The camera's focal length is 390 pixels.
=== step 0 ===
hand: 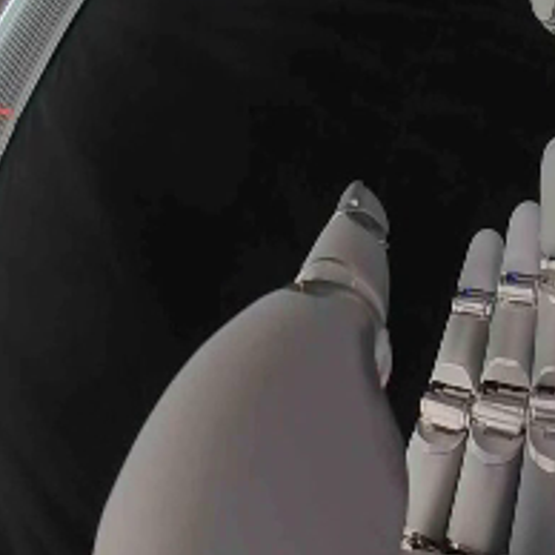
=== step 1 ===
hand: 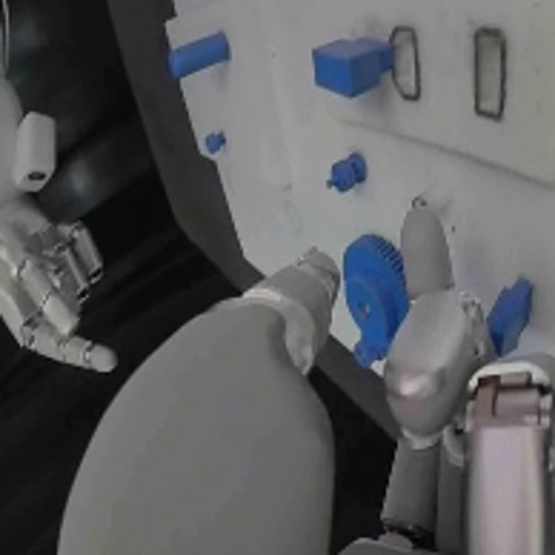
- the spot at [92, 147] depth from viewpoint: 99.7 centimeters
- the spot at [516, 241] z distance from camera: 13.0 centimeters
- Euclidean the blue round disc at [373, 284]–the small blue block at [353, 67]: 10.2 centimeters
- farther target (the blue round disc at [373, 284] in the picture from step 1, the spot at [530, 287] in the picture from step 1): the blue round disc at [373, 284] in the picture from step 1
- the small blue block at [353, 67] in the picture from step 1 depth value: 13.0 centimeters
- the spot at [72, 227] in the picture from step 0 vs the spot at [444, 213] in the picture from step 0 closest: the spot at [444, 213] in the picture from step 0
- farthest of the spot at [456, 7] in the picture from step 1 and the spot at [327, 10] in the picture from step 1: the spot at [327, 10] in the picture from step 1
